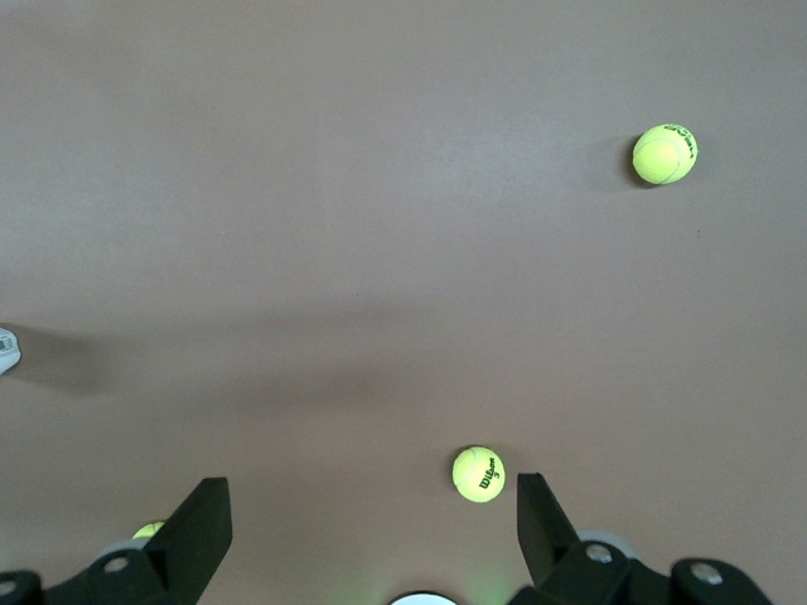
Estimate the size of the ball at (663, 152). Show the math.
Real size ~ 6.6 cm
Opposite edges: (644, 133), (685, 174)
Apparent size = sqrt((685 - 644)**2 + (174 - 133)**2) = 58 px
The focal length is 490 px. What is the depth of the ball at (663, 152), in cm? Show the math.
Depth = focal length * real size / apparent size = 490 * 6.6 / 58 = 55.8 cm
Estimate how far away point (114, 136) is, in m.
0.614
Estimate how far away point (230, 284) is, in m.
0.642
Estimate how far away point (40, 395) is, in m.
0.678
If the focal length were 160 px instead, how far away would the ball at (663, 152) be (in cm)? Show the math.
Depth = focal length * real size / apparent size = 160 * 6.6 / 58 = 18.2 cm
